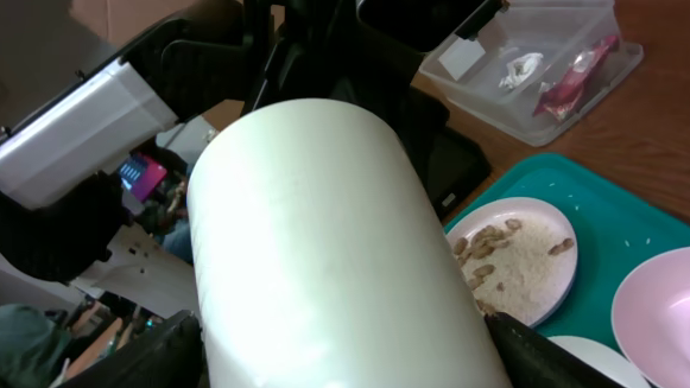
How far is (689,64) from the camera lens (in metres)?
0.460

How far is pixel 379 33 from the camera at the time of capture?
16.7 cm

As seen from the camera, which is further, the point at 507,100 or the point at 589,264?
the point at 507,100

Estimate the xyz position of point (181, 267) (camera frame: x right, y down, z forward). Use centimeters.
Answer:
(-18.1, 8.2, 42.4)

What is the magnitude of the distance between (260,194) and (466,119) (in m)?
0.701

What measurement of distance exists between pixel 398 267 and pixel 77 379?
0.059 m

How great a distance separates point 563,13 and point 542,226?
0.331m

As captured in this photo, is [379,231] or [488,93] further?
[488,93]

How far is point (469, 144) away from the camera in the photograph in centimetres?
60.4

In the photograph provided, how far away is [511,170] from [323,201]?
508 mm

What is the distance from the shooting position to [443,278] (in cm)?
8.4

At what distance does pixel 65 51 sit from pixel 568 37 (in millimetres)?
4214

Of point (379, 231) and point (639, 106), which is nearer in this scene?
point (379, 231)

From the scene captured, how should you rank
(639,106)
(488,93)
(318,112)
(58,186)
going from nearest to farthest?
(318,112) < (58,186) < (639,106) < (488,93)

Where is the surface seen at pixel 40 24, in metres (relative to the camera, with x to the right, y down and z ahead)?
(-2.699, -1.507, 3.345)

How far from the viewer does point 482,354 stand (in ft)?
0.248

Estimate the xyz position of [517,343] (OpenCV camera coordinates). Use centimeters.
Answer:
(3.5, 3.0, 7.8)

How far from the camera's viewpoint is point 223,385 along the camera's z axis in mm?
74

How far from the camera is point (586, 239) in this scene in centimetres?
41.5

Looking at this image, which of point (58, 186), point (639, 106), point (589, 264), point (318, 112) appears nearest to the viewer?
point (318, 112)

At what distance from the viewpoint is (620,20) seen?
59.1 centimetres

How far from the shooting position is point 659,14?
54.0 cm

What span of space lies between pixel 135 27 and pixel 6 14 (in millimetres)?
3762
